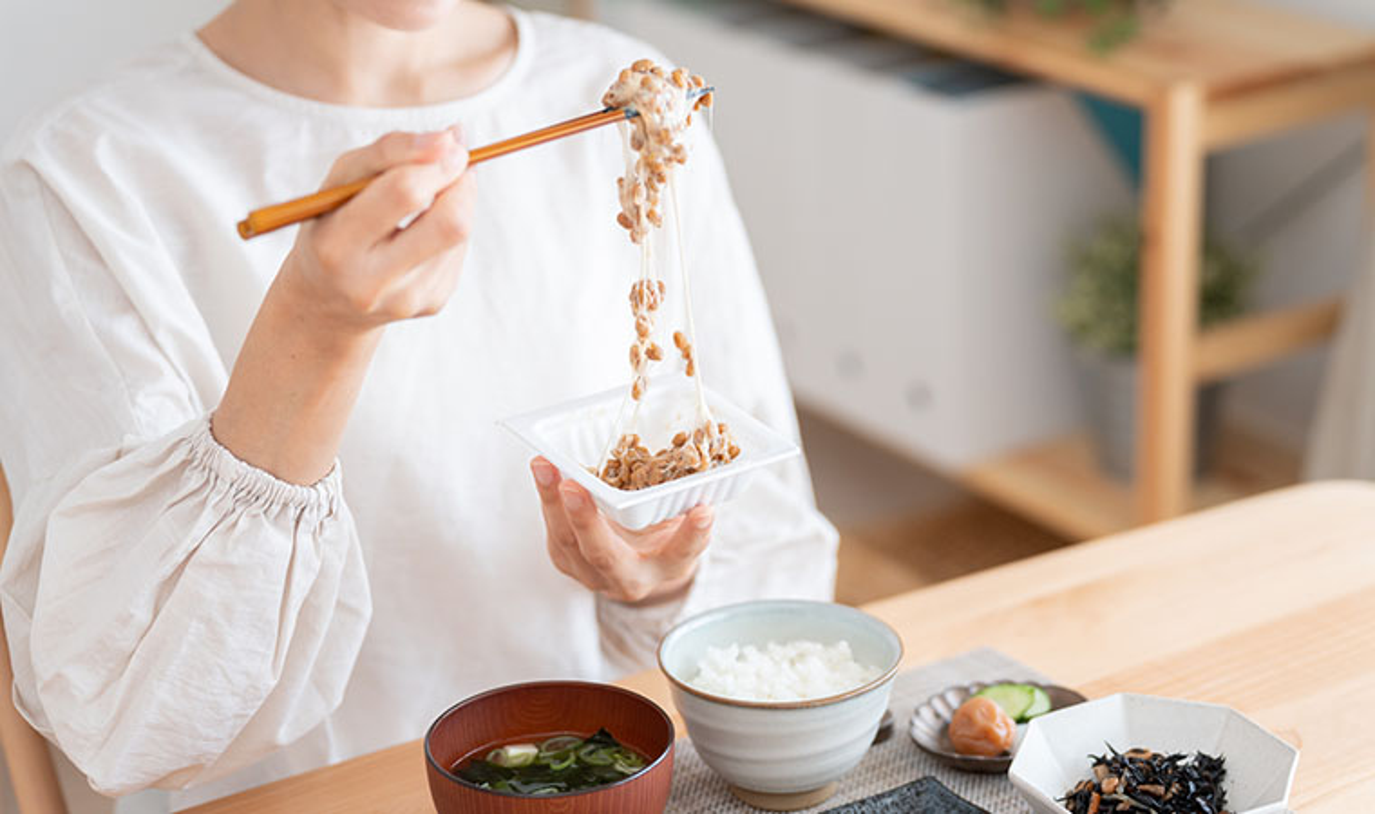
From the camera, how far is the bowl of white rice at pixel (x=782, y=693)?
roughly 1.28 meters
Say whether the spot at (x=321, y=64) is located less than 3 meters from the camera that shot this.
yes
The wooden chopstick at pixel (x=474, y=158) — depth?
roughly 1.21 meters
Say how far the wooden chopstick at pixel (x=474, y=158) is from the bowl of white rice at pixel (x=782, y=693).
roughly 0.32 meters
